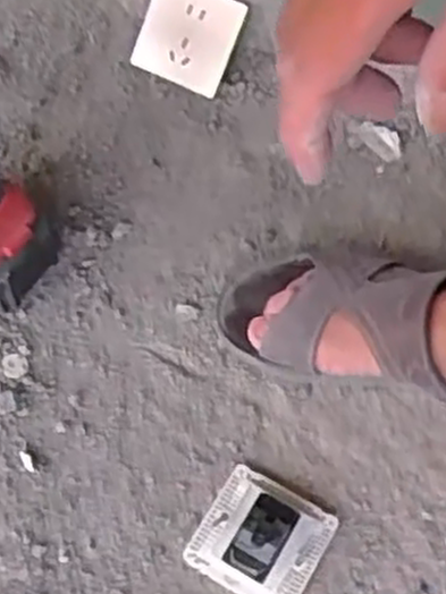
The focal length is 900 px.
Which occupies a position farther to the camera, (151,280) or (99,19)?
(99,19)

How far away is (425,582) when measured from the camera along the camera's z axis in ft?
2.066

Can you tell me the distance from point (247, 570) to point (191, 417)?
0.402 ft

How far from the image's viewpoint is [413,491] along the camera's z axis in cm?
65.8

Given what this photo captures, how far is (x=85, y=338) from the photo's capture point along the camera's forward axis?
0.703m

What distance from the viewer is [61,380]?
2.233 ft

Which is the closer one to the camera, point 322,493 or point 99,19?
point 322,493

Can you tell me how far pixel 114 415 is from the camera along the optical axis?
672mm

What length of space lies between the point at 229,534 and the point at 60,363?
18.6 centimetres

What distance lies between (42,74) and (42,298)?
235mm

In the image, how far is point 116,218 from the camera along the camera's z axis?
753 millimetres

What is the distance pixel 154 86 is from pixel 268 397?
12.53 inches

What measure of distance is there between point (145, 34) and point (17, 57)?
12.5cm

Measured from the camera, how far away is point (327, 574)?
0.625 m

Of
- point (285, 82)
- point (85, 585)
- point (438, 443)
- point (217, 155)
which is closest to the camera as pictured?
point (285, 82)

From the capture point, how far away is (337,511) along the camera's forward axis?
2.112 ft

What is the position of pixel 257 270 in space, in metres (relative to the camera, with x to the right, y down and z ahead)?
(0.026, -0.021, 0.718)

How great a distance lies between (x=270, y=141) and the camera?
80.5 cm

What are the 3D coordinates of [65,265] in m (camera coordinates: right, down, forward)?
(-0.129, -0.026, 0.733)

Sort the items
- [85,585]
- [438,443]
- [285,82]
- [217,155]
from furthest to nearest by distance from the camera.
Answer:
[217,155] > [438,443] > [85,585] > [285,82]

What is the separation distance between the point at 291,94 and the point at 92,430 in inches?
16.98

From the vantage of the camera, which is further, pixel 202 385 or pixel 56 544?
pixel 202 385

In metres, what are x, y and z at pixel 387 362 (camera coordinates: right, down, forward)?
(0.114, 0.046, 0.640)
